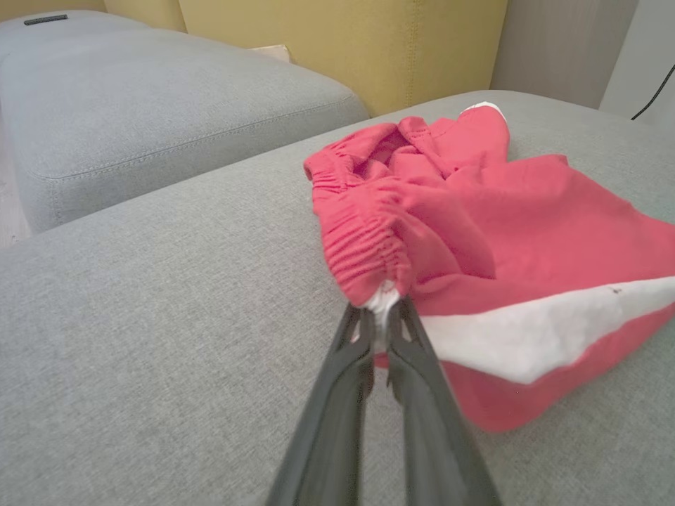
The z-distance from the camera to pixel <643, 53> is 721 millimetres.
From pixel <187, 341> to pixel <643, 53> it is 1091 millimetres.
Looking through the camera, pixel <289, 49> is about 874 millimetres away.
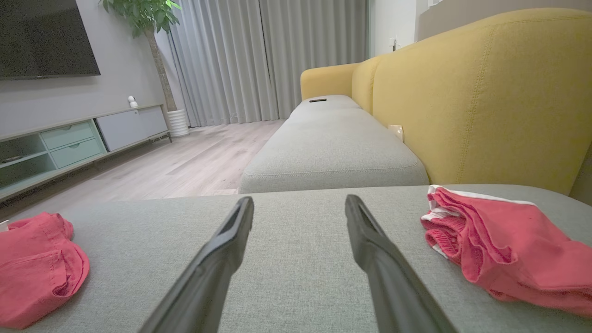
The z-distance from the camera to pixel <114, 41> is 2544 millimetres.
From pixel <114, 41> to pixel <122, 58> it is 187 millimetres.
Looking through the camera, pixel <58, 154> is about 1683 millimetres away.
